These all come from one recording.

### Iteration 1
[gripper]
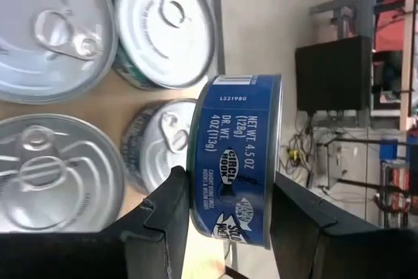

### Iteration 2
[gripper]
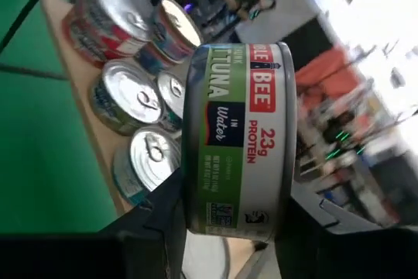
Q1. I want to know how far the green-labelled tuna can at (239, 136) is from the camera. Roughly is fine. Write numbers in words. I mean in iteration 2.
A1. Seventy-five millimetres

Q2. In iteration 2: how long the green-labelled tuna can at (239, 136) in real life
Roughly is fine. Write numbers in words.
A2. Seventy millimetres

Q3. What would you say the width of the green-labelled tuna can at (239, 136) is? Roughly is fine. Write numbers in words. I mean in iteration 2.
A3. Thirty-five millimetres

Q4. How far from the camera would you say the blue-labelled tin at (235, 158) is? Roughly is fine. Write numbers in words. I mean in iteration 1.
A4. Ninety-three millimetres

